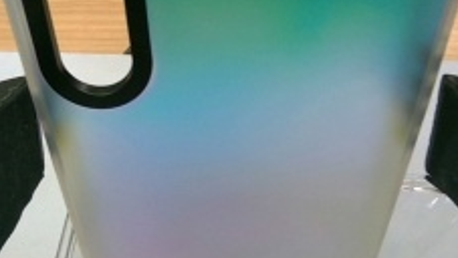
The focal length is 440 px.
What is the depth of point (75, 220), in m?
0.086
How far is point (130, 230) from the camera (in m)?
0.086
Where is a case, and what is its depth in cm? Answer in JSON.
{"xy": [235, 97], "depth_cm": 7.0}
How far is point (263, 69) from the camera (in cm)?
7.4
